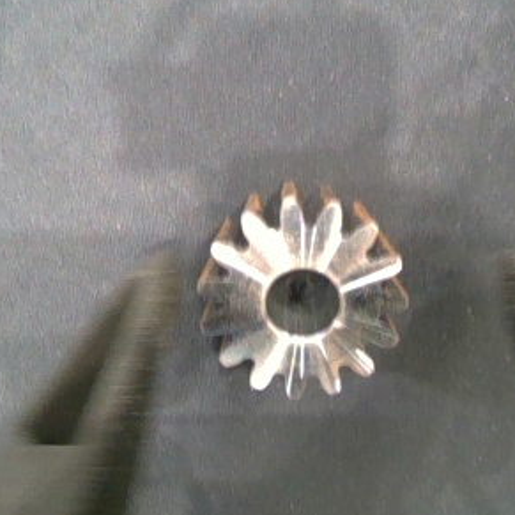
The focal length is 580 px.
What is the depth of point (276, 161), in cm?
12.9
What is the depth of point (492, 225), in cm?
13.4
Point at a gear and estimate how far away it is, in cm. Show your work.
Pixel: (301, 291)
Endpoints: (247, 359), (367, 213)
Span in pixels = sqrt((367 - 247)^2 + (359 - 213)^2) = 189 px
Real span ≈ 3.8 cm
Depth = focal length * real span / span in pixels = 580 * 3.8 / 189 = 11.7 cm
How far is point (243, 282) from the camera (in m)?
0.109
